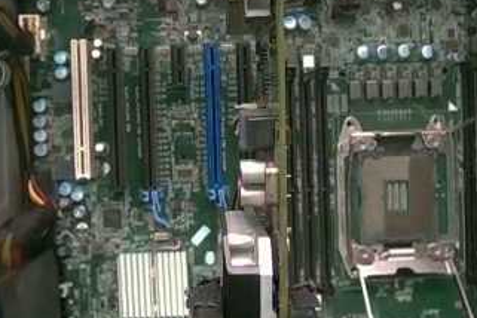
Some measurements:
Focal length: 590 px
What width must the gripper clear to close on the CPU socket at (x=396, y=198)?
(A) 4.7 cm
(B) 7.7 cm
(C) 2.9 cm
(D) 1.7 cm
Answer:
(B)
